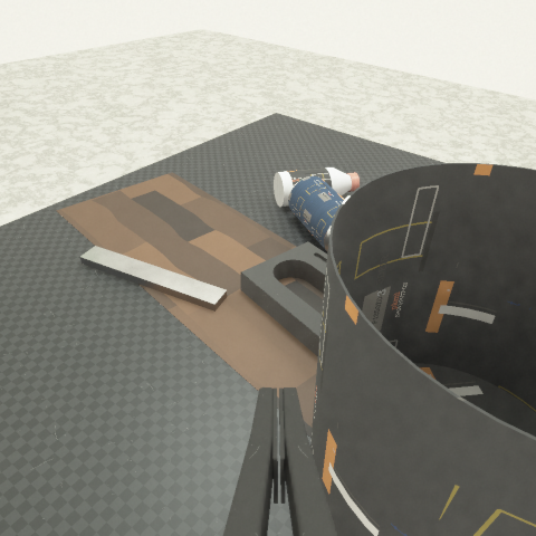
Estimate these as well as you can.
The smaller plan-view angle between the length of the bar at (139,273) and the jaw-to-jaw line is 25°.
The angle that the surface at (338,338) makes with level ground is 88°.
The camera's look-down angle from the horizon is 37°.
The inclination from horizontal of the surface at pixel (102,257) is 1°.
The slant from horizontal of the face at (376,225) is 88°.
